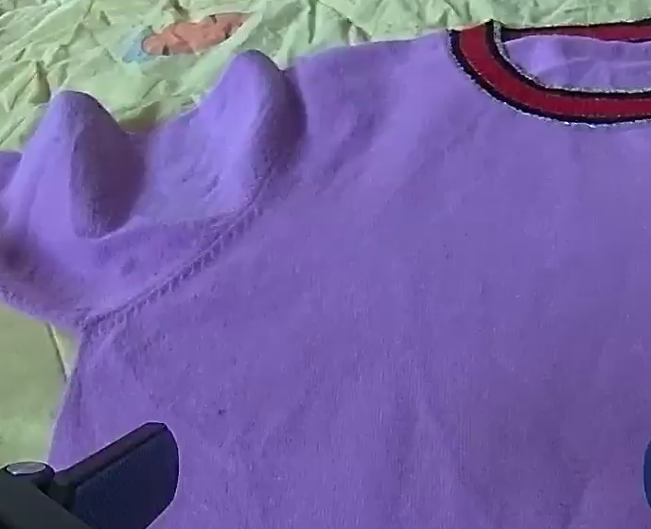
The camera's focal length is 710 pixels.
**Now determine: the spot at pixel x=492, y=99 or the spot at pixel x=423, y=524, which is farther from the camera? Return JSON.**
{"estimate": "spot at pixel x=492, y=99"}

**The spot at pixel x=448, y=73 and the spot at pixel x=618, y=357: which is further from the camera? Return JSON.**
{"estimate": "spot at pixel x=448, y=73"}

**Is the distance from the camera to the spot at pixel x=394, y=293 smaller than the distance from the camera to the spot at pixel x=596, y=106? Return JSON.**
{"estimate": true}

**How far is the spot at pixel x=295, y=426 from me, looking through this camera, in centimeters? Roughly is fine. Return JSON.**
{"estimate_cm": 25}

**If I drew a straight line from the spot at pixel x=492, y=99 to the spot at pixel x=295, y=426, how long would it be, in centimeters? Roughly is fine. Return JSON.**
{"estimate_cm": 21}

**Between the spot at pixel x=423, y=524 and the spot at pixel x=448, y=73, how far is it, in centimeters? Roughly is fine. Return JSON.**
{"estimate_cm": 25}

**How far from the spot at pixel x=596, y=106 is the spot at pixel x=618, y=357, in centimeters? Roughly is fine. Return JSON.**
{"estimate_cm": 16}

